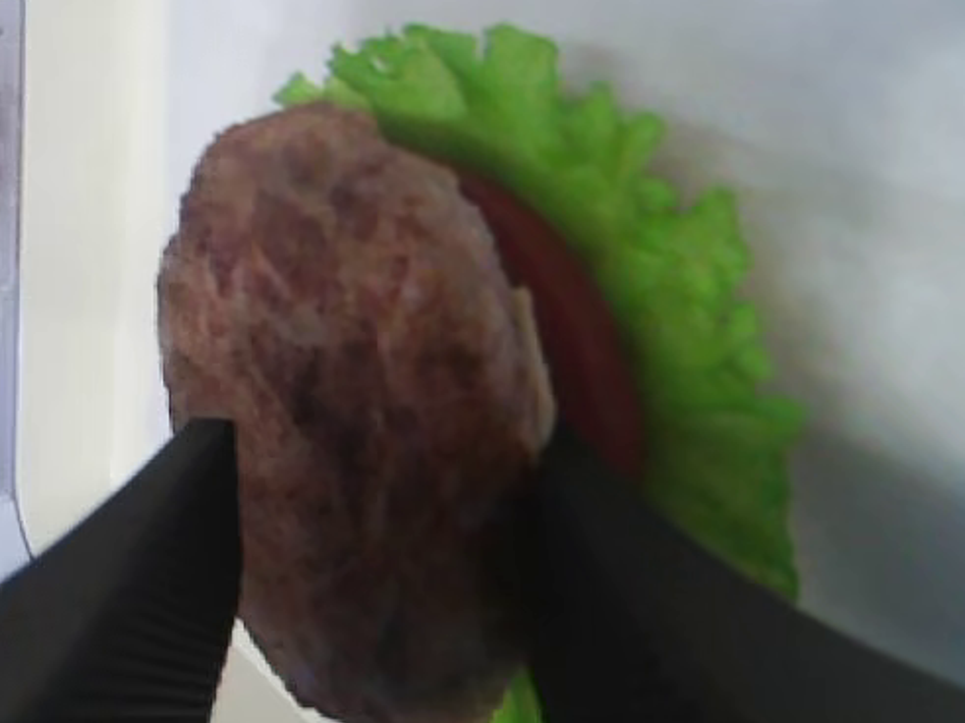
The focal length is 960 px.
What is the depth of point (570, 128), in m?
0.126
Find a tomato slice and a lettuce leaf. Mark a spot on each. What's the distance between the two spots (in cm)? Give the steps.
Tomato slice: at (584, 350), depth ≈ 12.3 cm
Lettuce leaf: at (484, 105), depth ≈ 13.5 cm
Offset in the image plane ≈ 3.5 cm
Depth offset = 13.5 - 12.3 = 1.2 cm
Straight-line distance = sqrt(offset in the image plane^2 + depth offset^2) = sqrt(3.5^2 + 1.2^2) = 3.7 cm
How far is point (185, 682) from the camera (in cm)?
9.5
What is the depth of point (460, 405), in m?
0.108
